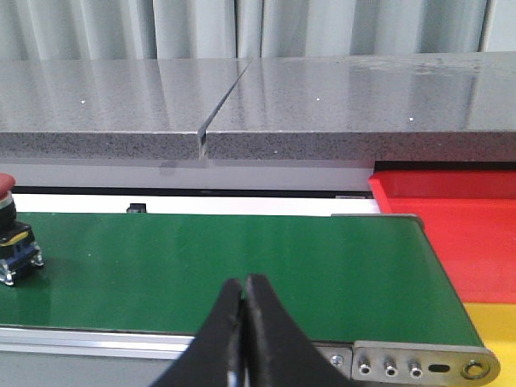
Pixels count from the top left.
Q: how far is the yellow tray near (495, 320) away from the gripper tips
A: 12 inches.
